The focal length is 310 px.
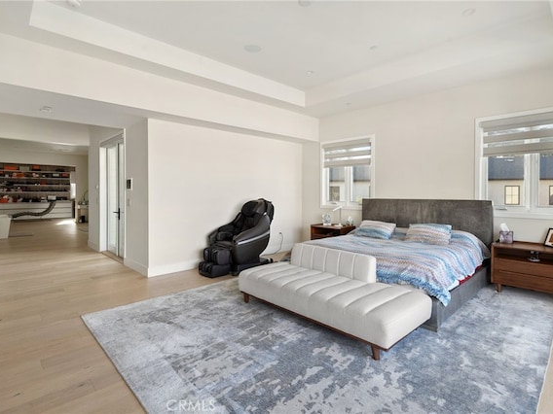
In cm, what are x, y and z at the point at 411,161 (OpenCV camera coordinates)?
(222, -74, 495)

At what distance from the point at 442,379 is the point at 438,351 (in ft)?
1.31

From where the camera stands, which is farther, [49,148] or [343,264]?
[49,148]

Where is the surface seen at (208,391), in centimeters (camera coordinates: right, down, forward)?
(-43, 118, 198)

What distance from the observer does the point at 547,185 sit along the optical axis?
3793mm

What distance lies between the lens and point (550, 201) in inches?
148

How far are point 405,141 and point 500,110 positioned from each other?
1.35 m

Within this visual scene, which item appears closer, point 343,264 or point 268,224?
point 343,264

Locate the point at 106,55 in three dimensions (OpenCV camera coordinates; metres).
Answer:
(-1.93, -1.73, 3.58)

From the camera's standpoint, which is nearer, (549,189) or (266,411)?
(266,411)

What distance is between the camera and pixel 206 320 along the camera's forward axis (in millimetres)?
3055

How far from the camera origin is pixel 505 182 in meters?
4.13

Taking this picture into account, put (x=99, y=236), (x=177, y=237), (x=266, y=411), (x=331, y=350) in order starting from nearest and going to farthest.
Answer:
(x=266, y=411), (x=331, y=350), (x=177, y=237), (x=99, y=236)

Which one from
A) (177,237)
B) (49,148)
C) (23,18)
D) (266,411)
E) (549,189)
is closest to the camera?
(266,411)

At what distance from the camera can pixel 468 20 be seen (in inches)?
126

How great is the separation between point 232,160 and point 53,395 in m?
4.19

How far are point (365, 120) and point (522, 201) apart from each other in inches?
108

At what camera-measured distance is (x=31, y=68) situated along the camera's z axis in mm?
3306

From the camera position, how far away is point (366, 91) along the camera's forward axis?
15.2 ft

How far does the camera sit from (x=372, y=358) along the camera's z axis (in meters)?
2.29

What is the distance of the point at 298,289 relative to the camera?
2818mm

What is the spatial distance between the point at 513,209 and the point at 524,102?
140 centimetres

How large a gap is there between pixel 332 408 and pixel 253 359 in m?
0.74
